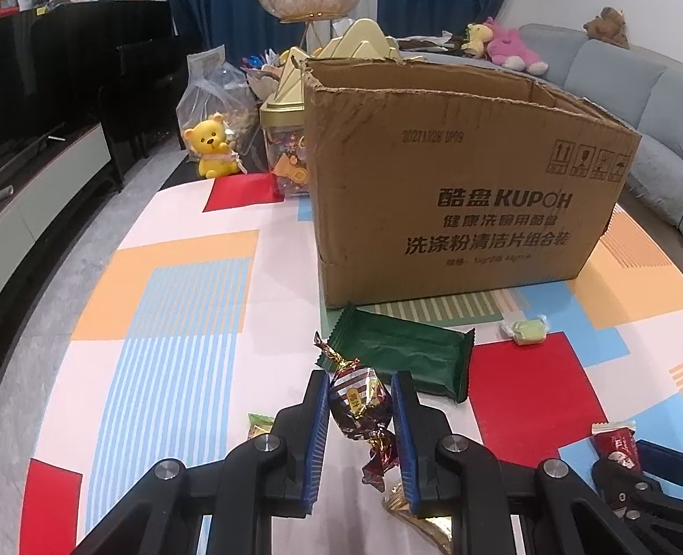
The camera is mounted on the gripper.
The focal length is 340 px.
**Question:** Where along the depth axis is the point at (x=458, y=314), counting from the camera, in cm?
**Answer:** 23.3

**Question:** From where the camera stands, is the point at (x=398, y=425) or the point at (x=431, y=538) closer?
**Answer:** point at (x=398, y=425)

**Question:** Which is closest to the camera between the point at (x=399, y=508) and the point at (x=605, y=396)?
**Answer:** point at (x=399, y=508)

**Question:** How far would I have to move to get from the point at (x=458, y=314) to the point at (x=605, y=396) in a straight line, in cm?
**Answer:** 13.0

